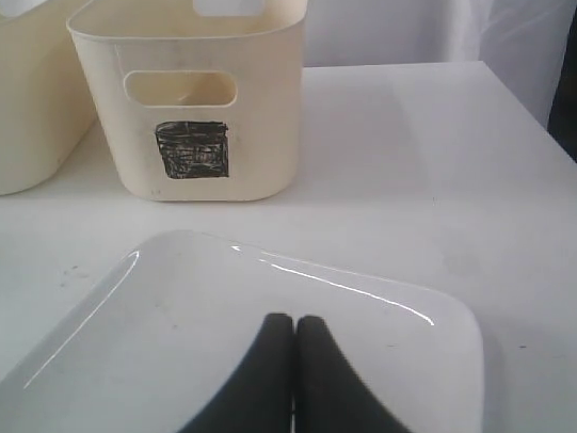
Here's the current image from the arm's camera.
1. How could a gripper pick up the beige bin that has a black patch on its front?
Grip it by its top rim or through the handle opening above the black patch, and lift it slowly to keep it level.
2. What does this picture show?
It shows a dark gripper over a white surface with a flat, pale, rounded piece in front and beige bins at the back left.
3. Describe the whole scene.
A flat, pale piece with rounded corners lies on a white surface in the foreground. Behind it are beige bins, one of which has a handle opening and a black patch on its front. A dark gripper reaches in from the bottom edge of the picture.
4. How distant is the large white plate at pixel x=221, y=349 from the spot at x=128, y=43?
~216 mm
